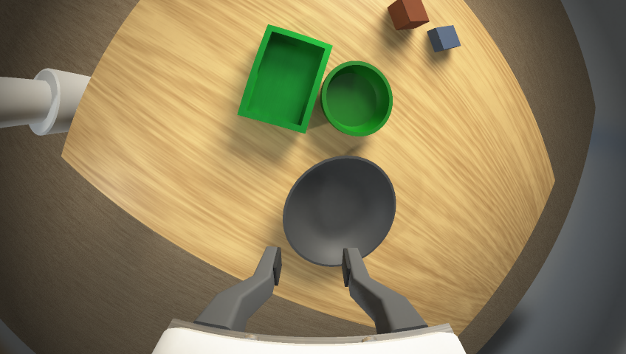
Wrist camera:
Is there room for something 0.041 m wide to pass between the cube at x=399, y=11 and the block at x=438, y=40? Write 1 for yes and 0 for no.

0

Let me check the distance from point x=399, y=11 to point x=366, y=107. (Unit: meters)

0.132

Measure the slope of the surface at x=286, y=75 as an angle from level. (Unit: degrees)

0

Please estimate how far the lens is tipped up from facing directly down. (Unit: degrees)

18

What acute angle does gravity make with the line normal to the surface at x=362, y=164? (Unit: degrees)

53

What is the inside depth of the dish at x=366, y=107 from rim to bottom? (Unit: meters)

0.021

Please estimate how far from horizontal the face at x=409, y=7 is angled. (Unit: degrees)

1

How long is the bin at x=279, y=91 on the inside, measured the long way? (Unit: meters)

0.083

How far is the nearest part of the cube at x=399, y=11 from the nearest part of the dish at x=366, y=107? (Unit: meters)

0.075

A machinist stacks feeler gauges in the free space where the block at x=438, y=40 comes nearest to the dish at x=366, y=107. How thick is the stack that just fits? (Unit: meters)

0.109

